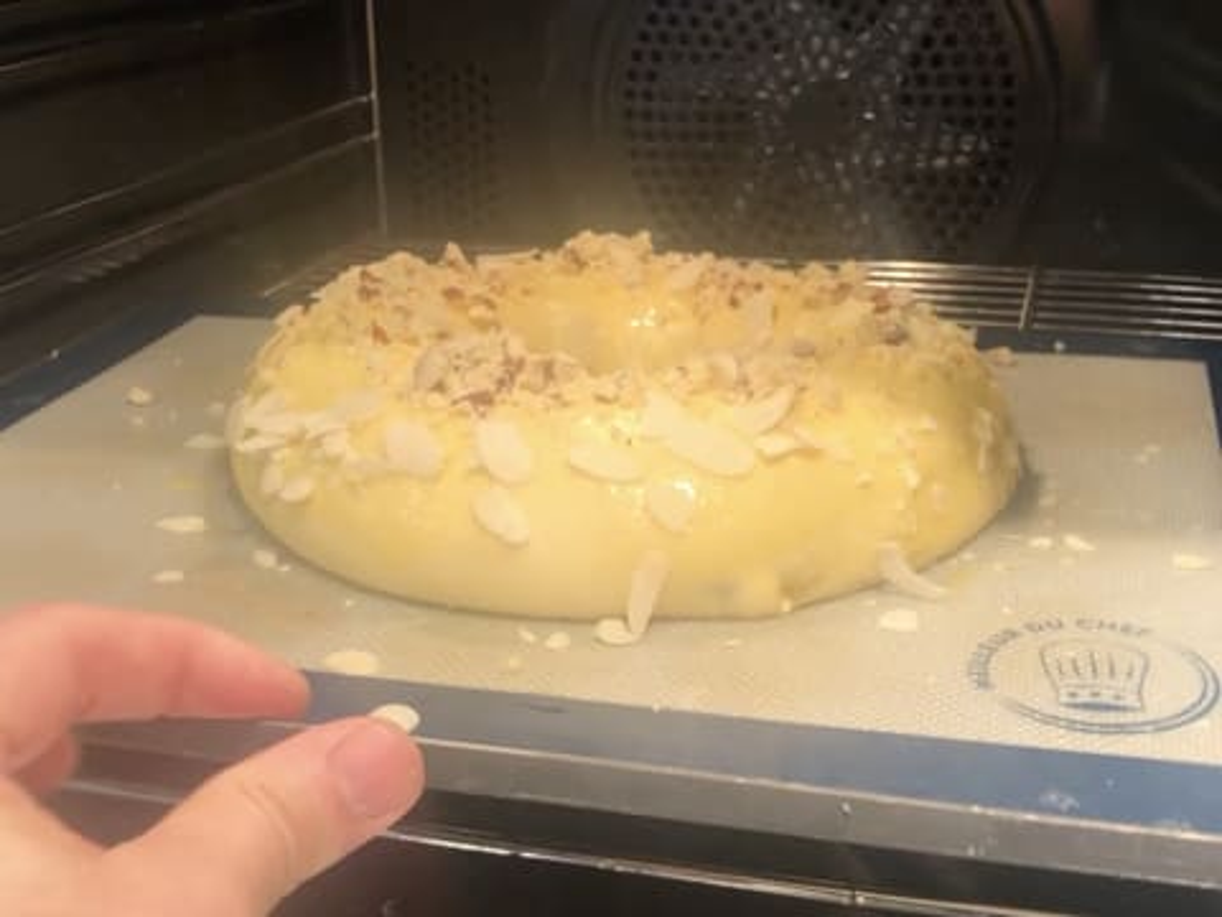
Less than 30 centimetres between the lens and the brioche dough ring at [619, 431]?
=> Nope
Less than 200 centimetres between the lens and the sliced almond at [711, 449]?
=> Yep
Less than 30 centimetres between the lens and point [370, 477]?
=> Nope
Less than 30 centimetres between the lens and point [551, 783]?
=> Nope
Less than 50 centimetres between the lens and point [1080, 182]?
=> Nope
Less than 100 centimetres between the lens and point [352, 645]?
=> Yep
